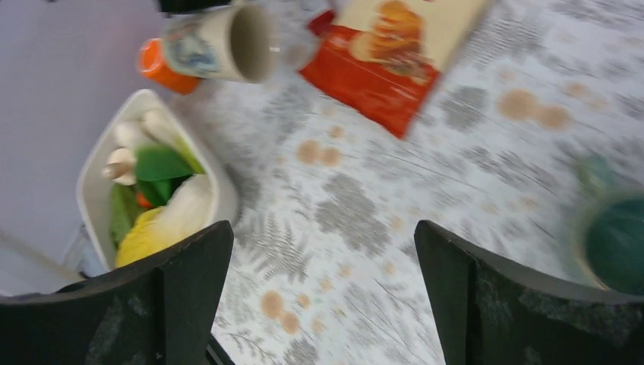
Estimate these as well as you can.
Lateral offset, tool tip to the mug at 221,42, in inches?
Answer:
left by 4.8
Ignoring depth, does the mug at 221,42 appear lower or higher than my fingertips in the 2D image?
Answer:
higher
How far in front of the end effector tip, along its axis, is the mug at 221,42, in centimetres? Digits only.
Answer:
29.7
